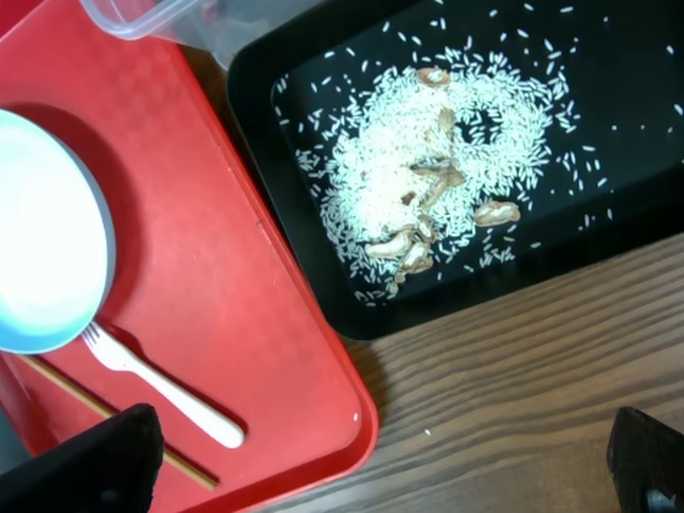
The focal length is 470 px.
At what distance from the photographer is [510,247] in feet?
0.941

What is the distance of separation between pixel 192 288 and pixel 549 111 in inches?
10.75

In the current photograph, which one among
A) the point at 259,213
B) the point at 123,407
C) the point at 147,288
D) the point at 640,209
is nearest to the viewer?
the point at 640,209

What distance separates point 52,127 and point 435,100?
282 millimetres

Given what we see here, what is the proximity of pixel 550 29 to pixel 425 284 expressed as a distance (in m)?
0.170

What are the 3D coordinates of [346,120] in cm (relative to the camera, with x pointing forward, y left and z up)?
(30.0, -0.3, 8.7)

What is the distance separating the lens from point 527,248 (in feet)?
0.932

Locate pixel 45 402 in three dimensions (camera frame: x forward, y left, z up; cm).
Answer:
(42.0, 25.2, -12.5)

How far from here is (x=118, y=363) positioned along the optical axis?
383mm

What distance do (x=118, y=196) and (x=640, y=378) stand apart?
38.3 centimetres

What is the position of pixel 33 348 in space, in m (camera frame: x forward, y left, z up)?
(0.389, 0.242, -0.072)

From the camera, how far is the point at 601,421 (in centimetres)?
29.4

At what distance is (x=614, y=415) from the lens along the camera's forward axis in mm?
291

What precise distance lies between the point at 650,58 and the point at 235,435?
14.82 inches

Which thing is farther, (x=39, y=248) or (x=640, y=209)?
(x=39, y=248)

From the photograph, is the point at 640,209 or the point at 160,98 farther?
the point at 160,98

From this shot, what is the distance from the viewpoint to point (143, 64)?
0.333 meters

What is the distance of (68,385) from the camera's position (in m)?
0.406

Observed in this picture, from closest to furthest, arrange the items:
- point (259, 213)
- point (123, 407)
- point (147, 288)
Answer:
point (259, 213)
point (147, 288)
point (123, 407)

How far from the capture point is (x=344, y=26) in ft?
0.911

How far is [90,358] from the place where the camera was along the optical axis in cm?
39.7

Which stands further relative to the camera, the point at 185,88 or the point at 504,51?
the point at 185,88

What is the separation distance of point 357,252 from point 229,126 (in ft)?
0.402
